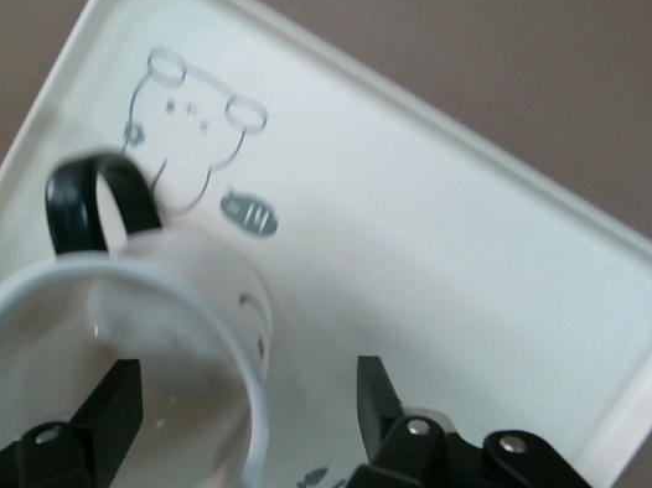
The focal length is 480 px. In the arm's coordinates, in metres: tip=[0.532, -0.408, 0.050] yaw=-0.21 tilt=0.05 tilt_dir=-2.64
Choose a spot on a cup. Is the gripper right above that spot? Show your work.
Cup: at (13, 351)
Where the gripper would land: (260, 328)
Error right in the picture ≈ -0.077 m
Error up in the picture ≈ 0.014 m, ignoring height (the point only appears below the landing spot because of the viewpoint)
Picture right, in the arm's axes = (cos(yaw), sin(yaw)) = (cos(-0.21), sin(-0.21)) = (0.978, -0.208)
Picture up, in the arm's axes = (-sin(yaw), cos(yaw)) = (0.208, 0.978)
Move = error right · picture right + error up · picture up = -0.077 · (0.978, -0.208) + 0.014 · (0.208, 0.978) = (-0.072, 0.030) m
Goal = tip + move = (0.532, -0.408) + (-0.072, 0.030) = (0.460, -0.378) m
Distance to move = √((-0.072)² + 0.030²) = 0.078 m
Lined up (within 0.02 m)? 0.078 ≥ 0.02, so no
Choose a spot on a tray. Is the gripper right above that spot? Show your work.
Tray: at (409, 245)
Where the gripper would land: (260, 328)
Error right in the picture ≈ 0.068 m
Error up in the picture ≈ 0.033 m
Picture right, in the arm's axes = (cos(yaw), sin(yaw)) = (cos(-0.21), sin(-0.21)) = (0.978, -0.208)
Picture up, in the arm's axes = (-sin(yaw), cos(yaw)) = (0.208, 0.978)
Move = error right · picture right + error up · picture up = 0.068 · (0.978, -0.208) + 0.033 · (0.208, 0.978) = (0.073, 0.018) m
Goal = tip + move = (0.532, -0.408) + (0.073, 0.018) = (0.605, -0.390) m
Distance to move = √(0.073² + 0.018²) = 0.075 m
Lined up (within 0.02 m)? 0.075 ≥ 0.02, so no
